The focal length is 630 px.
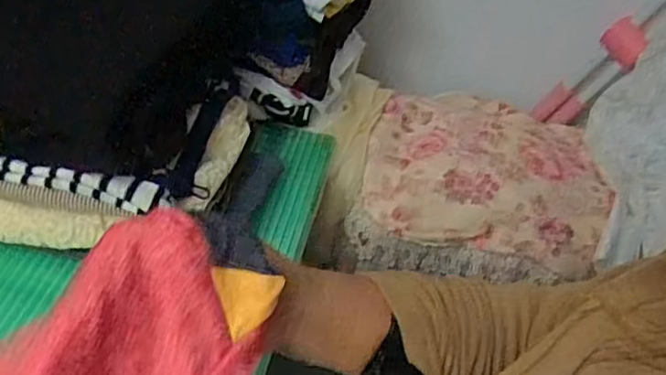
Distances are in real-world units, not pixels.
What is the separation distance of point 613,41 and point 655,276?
2.571ft

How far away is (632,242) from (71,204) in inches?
26.09

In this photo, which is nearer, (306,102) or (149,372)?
(149,372)

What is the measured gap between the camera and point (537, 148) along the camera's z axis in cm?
85.4

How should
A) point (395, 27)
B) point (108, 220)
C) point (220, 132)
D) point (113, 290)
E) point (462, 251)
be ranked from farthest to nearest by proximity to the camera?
point (395, 27)
point (462, 251)
point (220, 132)
point (108, 220)
point (113, 290)

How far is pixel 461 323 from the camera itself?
0.396 m

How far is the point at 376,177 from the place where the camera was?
80.9cm

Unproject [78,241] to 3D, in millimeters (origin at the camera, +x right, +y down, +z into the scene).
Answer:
(-245, 52, 607)

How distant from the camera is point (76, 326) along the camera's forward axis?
0.302 meters

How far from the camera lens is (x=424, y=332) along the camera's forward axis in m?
0.395

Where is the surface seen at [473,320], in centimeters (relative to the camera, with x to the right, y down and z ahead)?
(8.8, 8.4, 39.7)

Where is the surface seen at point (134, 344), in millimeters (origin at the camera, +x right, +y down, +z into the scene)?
(-103, 81, 327)

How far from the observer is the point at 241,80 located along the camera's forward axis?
0.794 meters

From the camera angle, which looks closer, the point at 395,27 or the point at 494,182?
the point at 494,182

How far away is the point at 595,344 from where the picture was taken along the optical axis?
0.887 ft

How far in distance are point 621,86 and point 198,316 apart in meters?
0.791

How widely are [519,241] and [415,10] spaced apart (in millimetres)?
379

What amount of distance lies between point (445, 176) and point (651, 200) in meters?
0.283

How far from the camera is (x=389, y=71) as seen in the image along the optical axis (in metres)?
1.076

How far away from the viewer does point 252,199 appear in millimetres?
745

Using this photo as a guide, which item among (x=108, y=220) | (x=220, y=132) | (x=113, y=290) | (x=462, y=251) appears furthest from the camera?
(x=462, y=251)

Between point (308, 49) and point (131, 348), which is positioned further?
point (308, 49)

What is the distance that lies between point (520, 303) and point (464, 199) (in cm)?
39.2
